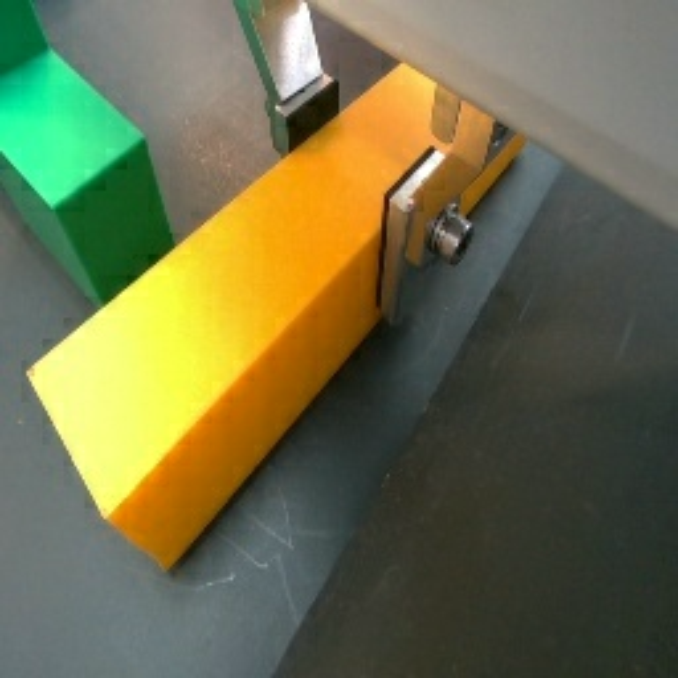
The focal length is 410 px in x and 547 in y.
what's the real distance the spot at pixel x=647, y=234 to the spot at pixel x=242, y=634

Approximately 140 millimetres.

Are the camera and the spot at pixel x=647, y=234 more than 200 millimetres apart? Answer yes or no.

No.

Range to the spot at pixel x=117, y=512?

Approximately 83 millimetres.

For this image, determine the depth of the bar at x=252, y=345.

Approximately 98 millimetres.

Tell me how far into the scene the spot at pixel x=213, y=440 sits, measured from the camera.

Approximately 97 millimetres.

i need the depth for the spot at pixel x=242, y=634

Approximately 109 millimetres.

